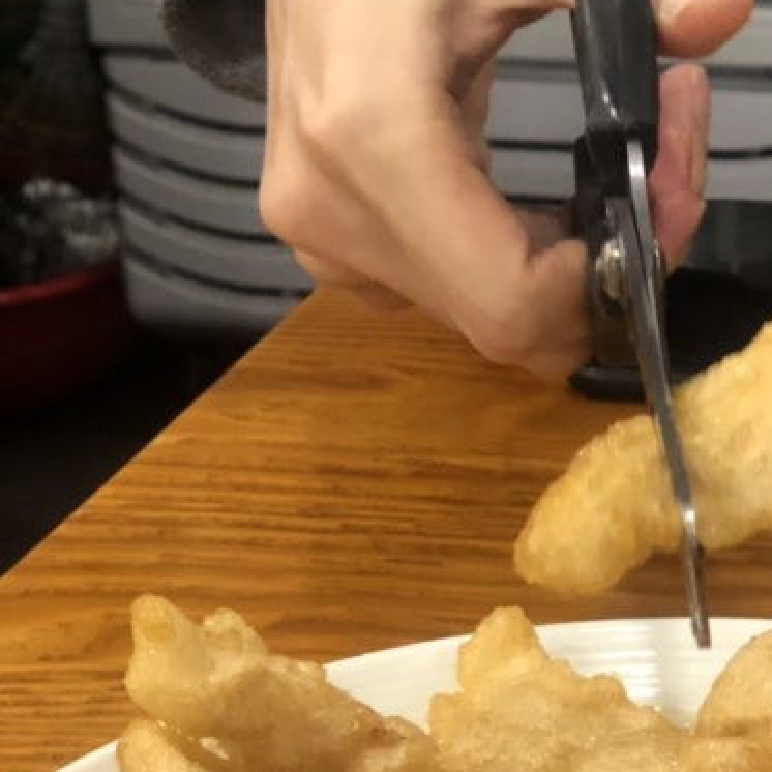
Operator: How far from the camera would you say the scissor handle near (x=611, y=9) is? Give it in millimeters.
Robot: 665mm
Operator: Work out how far pixel (x=557, y=537) is from the camera's viewpoint. Give it in millimeters.
Robot: 653mm
Operator: How much distance separates the camera from pixel (x=390, y=121)? Give it in millimeters.
Robot: 701mm
Operator: Along the viewing direction, how far away is the scissor blade near (x=659, y=375)? Give it in millimeters.
Robot: 648mm
Operator: What's the distance from my viewpoint to pixel (x=388, y=750)? Give it in millimeters.
Robot: 623mm
Operator: Estimate the true distance between pixel (x=388, y=750) and the scissor handle near (x=611, y=9). Give it in millimeters.
Robot: 165mm
Operator: How far away does pixel (x=261, y=719) sit from the point where this was shot? Give it in millimeters.
Robot: 616mm
